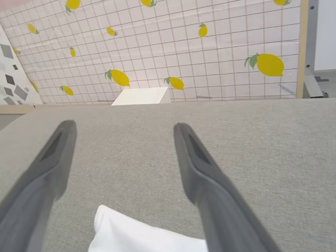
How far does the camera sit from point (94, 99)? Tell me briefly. The estimated depth of point (94, 99) from the camera is 121.7 cm.
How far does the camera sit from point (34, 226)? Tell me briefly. The estimated depth of point (34, 226) from the camera is 6.1 cm.
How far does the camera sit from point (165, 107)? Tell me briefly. The estimated depth of point (165, 107) from the camera is 50.7 cm.
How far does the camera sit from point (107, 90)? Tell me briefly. The estimated depth of point (107, 90) from the camera is 115.9 cm.
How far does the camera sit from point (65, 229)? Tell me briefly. The estimated depth of point (65, 229) from the camera is 30.7 cm.
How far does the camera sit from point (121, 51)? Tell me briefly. The estimated depth of point (121, 51) from the camera is 100.6 cm.
